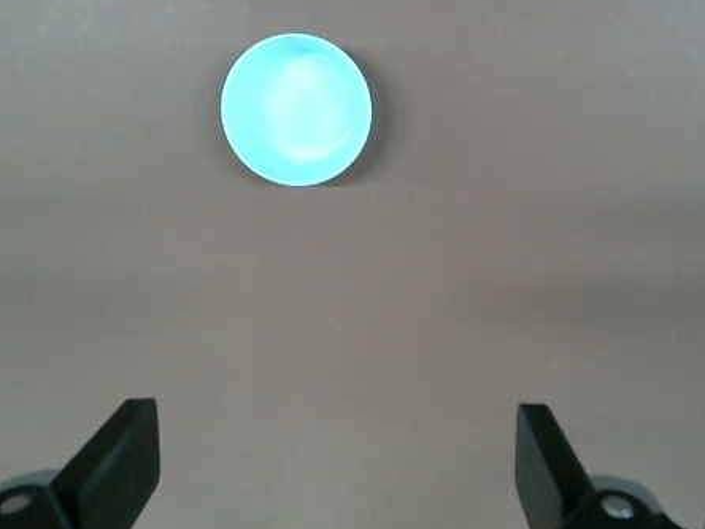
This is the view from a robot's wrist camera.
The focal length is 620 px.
What move in the plane normal to the approach direction makes the tool tip face the blue bowl at (297, 108) head-on, in meters? Answer: 0.059 meters to the left and 0.089 meters up
After a 0.8 meters push forward along its pointing axis, is the end effector still shy of the blue bowl at (297, 108)? Answer: no
